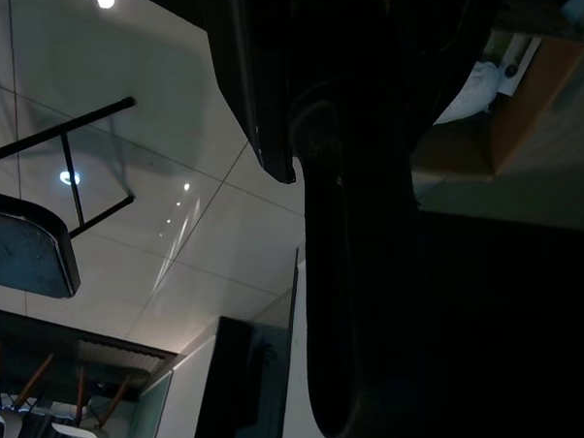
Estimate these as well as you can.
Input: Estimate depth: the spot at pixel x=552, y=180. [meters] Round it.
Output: 1.04 meters
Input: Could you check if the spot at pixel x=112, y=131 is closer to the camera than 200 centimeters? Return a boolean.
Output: True
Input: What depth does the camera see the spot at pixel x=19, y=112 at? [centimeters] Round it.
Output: 100 centimeters
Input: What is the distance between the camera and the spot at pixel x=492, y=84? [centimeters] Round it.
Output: 67 centimeters
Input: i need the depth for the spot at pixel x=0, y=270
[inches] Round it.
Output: 36 inches
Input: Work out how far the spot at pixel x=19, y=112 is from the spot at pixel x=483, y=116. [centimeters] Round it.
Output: 114 centimeters
